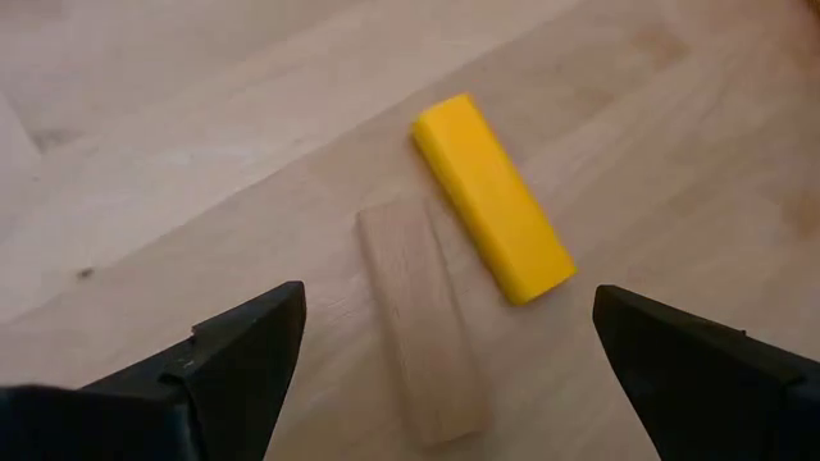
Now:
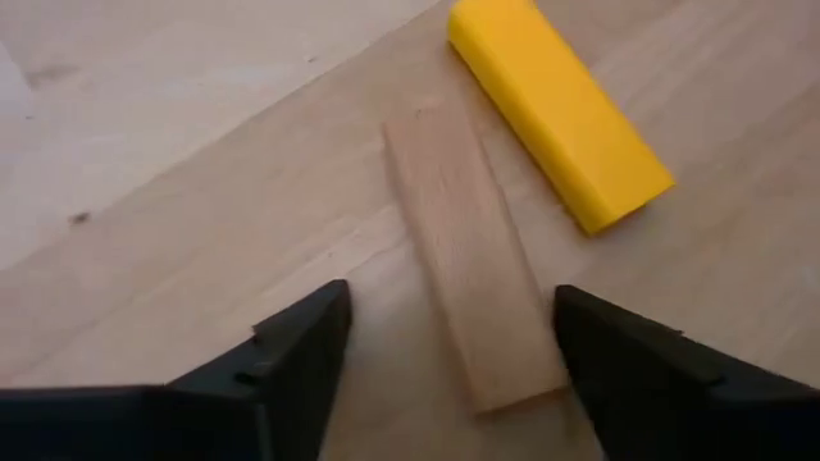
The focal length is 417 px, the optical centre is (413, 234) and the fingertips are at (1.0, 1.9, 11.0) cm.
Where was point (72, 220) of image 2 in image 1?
[78, 275]
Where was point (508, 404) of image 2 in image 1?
[447, 440]
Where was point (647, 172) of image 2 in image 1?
[556, 264]
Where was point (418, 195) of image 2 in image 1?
[385, 271]
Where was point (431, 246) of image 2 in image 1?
[392, 313]
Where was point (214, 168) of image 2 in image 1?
[207, 234]
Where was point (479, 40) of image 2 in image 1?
[436, 146]
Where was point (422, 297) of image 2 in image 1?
[383, 349]
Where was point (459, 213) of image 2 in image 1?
[415, 287]
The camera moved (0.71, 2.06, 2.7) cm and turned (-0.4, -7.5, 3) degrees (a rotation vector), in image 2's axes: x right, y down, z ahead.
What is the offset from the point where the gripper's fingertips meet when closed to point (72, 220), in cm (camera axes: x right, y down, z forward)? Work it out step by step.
In image 1: (78, 275)
Lens distortion: small
Corrected for the turn = (78, 275) rotated by (0.4, 7.5, -3) degrees = (162, 283)
Disparity in x = 162 - 72 = 90 px
Pixels from centre = 162 - 413 = -251 px
Depth = (focal length * move right - pixels from centre * move ahead) / disparity = (417 * 0.71 - (-251) * 2.7) / 90 = (296.07 - (-677.7)) / 90 = 973.77 / 90 = 10.8 cm
Right of the camera: about -9.0 cm
Down from the camera: about -0.4 cm
Offset = (right, down, depth) - fingertips = (-9.0, -0.4, 10.8) - (1.0, 1.9, 11.0) = (-10.0, -2.3, -0.2) cm
If I closed now, would that point be between the fingertips? no
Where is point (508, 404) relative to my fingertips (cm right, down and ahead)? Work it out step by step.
In image 1: (447, 440)
Lens distortion: small
Corrected for the turn = (447, 440) rotated by (0.4, 7.5, -3) degrees = (514, 437)
Disparity in y = 437 - 404 = 33 px
Pixels from centre = 437 - 234 = 203 px
Depth = (focal length * move down - pixels from centre * move ahead) / disparity = (417 * 2.06 - 203 * 2.7) / 33 = (859.02 - 548.1) / 33 = 310.92 / 33 = 9.4 cm
Right of the camera = (x - centre x) * depth / focal length = (508 - 413) * 9.4 / 417 = 2.1 cm
Down from the camera = (y - centre y) * depth / focal length = (404 - 234) * 9.4 / 417 = 3.8 cm
Offset = (right, down, depth) - fingertips = (2.1, 3.8, 9.4) - (1.0, 1.9, 11.0) = (1.1, 1.9, -1.6) cm
If I closed now, would that point be between the fingertips? maybe
